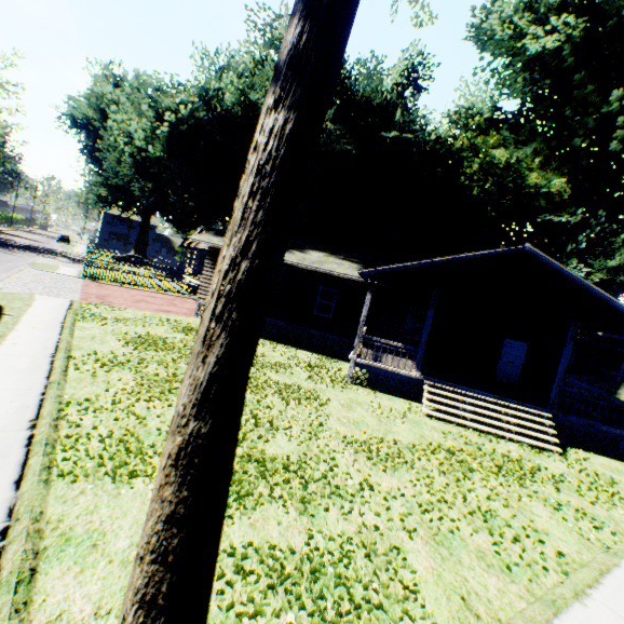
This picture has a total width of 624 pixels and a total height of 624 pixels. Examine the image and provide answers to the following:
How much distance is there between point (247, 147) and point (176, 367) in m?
19.3

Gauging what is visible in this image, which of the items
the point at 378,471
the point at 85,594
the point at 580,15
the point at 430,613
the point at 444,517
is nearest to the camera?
the point at 85,594

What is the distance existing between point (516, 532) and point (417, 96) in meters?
28.3

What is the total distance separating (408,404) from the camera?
1304 cm

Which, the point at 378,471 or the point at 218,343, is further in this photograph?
the point at 378,471

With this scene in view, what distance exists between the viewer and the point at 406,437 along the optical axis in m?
9.65

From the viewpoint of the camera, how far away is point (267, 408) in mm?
9384

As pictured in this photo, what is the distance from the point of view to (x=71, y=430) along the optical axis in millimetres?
6415

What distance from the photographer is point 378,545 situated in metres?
5.20

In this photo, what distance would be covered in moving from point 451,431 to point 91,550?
9.98m

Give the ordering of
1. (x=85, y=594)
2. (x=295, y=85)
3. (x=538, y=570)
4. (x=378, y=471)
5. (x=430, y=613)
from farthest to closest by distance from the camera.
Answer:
1. (x=378, y=471)
2. (x=538, y=570)
3. (x=430, y=613)
4. (x=85, y=594)
5. (x=295, y=85)

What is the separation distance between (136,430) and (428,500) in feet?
19.0

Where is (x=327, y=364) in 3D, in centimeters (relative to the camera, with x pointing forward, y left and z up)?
(1664, -79, -250)

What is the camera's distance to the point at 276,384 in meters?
11.7

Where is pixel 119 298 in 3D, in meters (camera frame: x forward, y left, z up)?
(21.19, 11.53, 0.84)

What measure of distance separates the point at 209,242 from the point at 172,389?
11760 millimetres

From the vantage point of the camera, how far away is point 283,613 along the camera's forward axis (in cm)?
385

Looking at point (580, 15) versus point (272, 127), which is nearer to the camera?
point (272, 127)

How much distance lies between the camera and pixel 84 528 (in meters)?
4.39

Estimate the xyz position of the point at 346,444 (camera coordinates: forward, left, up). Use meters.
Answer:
(8.31, -0.83, -3.15)

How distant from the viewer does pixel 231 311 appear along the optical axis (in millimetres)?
2523

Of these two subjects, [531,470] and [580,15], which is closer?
[531,470]

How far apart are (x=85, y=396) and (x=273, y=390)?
5.04 metres
